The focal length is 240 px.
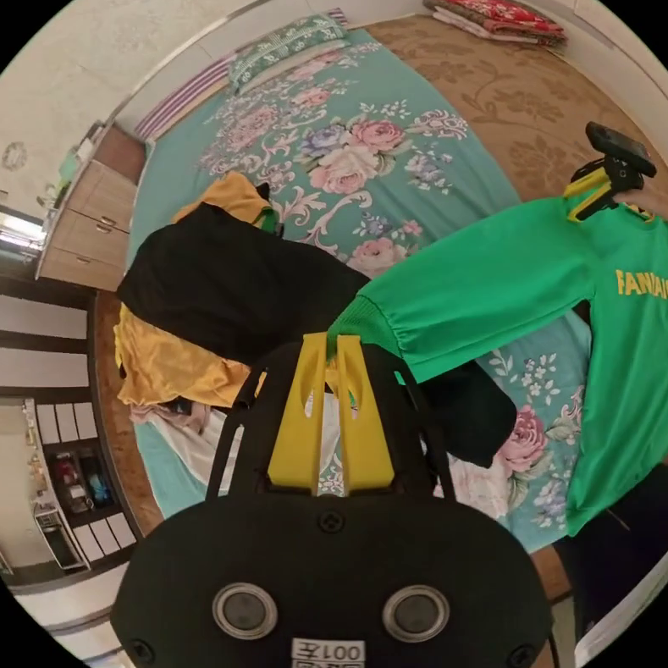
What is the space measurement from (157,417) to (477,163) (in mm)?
1010

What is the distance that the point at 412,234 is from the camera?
417mm

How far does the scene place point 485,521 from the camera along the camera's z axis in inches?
1.65

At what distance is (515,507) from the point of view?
0.969 ft

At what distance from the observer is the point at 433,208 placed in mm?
408

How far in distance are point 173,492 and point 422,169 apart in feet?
3.603

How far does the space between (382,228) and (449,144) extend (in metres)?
0.287

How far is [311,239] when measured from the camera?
0.488 meters

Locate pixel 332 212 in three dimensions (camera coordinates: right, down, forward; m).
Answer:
(-0.004, -0.263, 0.479)

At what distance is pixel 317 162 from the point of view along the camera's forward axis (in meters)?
0.508

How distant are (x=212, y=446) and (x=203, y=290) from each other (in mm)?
366

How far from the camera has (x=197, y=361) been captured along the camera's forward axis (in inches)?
19.15

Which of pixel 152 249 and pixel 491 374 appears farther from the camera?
pixel 152 249

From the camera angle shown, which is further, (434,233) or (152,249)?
(152,249)

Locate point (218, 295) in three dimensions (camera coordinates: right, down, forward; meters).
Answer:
(-0.246, -0.084, 0.470)

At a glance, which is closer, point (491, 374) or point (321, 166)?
point (491, 374)

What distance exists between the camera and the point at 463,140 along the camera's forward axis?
1.301 ft

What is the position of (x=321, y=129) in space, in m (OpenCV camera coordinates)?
(-0.038, -0.571, 0.520)

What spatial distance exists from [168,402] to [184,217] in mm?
497

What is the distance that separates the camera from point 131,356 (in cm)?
58.2

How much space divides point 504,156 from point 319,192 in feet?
1.475
